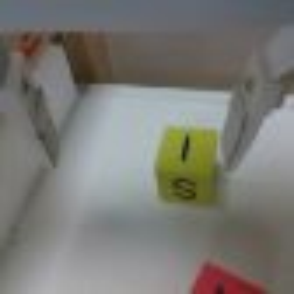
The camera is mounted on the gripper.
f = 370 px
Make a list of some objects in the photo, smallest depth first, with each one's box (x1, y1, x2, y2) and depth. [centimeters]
yellow letter cube: [154, 126, 217, 206], 21.0 cm
cardboard box: [0, 32, 52, 66], 22.2 cm

